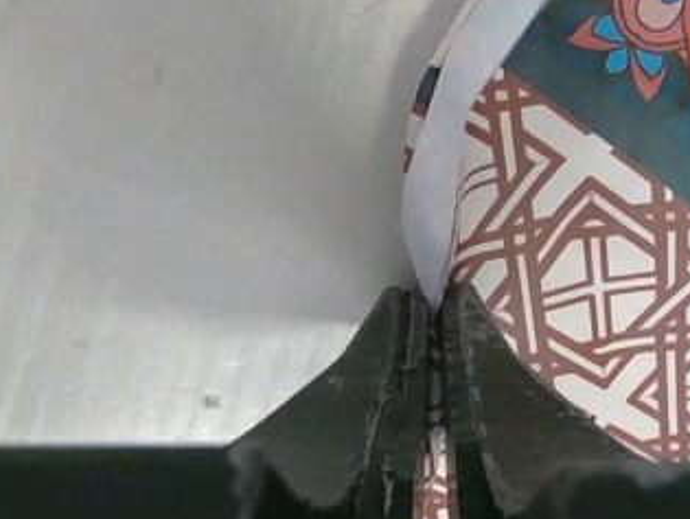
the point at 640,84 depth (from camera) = 127 mm
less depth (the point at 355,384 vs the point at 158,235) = the point at 355,384
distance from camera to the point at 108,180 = 131 mm
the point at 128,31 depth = 121 mm
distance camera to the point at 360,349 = 110 mm
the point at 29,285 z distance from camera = 138 mm
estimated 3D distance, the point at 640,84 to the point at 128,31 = 76 mm
